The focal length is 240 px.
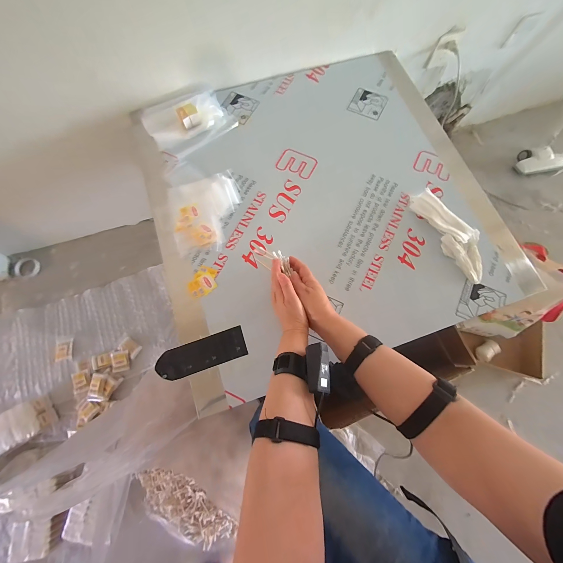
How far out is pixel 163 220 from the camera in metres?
0.543

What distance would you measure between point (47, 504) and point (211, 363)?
258 mm

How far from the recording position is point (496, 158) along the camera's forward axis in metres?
1.075

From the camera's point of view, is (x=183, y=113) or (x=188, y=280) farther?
(x=183, y=113)

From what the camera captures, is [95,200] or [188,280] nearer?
[188,280]

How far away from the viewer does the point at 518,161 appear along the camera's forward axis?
1106mm

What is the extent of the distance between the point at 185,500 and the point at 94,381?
1.749 feet

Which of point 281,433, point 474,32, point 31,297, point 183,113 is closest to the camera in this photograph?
point 281,433

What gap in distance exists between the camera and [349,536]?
338mm

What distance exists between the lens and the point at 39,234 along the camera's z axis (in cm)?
95.1

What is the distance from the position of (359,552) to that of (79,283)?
1195 millimetres

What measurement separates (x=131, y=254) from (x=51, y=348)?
0.444 m

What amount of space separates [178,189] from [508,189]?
1.401 m

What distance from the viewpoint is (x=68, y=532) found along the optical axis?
68.1cm

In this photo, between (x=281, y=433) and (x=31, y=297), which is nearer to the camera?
(x=281, y=433)

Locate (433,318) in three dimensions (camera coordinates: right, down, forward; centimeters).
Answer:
(31.9, 7.7, 50.0)

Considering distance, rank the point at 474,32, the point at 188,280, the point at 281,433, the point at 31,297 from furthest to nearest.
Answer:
the point at 31,297 → the point at 474,32 → the point at 188,280 → the point at 281,433

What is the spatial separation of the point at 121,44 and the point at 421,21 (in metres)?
0.824

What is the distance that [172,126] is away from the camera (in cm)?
61.0

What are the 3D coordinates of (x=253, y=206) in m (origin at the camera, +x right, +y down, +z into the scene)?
(-0.067, -0.179, 0.568)

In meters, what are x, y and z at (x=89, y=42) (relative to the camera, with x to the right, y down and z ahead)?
(-0.484, -0.603, 0.599)

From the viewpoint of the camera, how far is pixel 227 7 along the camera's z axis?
2.128ft

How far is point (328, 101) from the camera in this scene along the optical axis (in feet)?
2.150
